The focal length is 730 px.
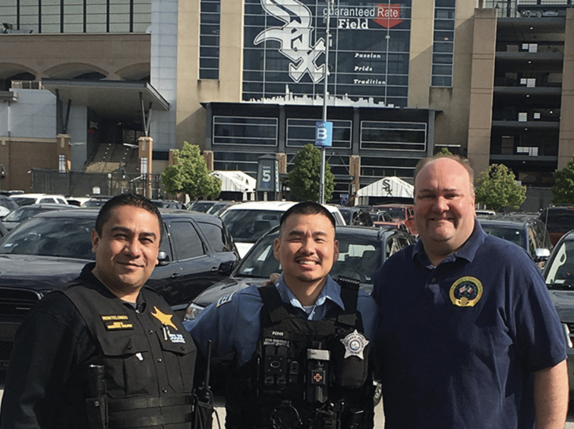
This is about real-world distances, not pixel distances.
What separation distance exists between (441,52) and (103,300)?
68908 mm

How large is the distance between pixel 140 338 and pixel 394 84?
6749cm

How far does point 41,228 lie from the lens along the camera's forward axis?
29.5ft

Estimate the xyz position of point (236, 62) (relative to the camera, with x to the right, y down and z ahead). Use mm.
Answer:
(-4718, -14286, 68438)

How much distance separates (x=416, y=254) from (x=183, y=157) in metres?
60.2

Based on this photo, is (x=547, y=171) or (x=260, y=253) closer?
(x=260, y=253)

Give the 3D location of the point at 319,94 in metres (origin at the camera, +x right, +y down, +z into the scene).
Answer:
(3.05, -11.15, 67.62)

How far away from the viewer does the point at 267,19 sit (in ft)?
225

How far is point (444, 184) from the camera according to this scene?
313cm

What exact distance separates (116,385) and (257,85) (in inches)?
2660

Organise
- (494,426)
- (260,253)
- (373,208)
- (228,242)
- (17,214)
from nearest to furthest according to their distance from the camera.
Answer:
(494,426) < (260,253) < (228,242) < (17,214) < (373,208)

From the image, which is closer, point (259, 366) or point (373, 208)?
point (259, 366)

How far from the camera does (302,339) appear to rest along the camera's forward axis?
2.98 metres

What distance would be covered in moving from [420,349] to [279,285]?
0.65 m

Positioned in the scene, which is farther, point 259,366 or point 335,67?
point 335,67

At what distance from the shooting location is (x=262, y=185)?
4116 cm

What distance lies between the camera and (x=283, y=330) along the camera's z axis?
2.99 meters

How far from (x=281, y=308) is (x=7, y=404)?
1.11 metres

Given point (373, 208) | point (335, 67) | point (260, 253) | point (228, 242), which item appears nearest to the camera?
point (260, 253)

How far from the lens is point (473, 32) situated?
67250mm

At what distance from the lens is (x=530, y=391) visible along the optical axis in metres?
3.05

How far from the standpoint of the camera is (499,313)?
9.69 ft

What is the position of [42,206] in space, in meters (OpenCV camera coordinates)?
(-7.33, -0.25, 21.80)
